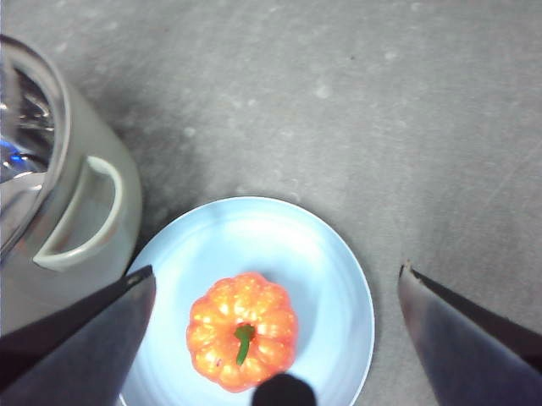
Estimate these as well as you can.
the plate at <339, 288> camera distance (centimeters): 31.0
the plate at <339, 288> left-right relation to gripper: right
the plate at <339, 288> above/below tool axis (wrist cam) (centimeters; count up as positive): -10.6
